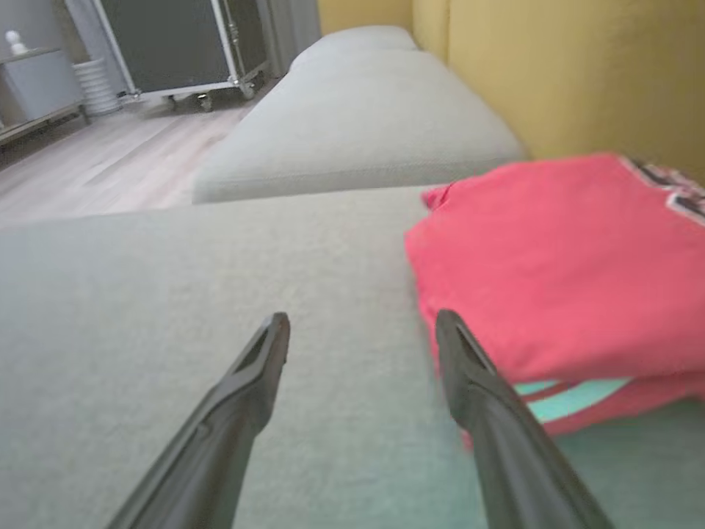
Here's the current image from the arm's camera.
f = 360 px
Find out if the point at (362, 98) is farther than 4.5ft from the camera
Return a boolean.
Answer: False
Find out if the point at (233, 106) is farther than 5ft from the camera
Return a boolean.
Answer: True
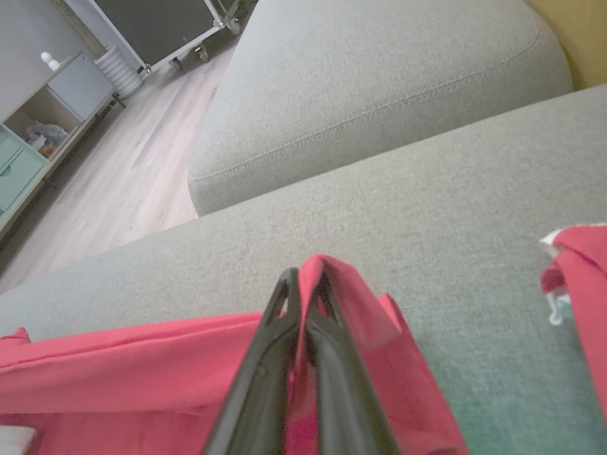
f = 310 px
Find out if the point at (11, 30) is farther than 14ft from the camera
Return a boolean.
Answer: False
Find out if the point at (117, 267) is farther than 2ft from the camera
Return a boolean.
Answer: False
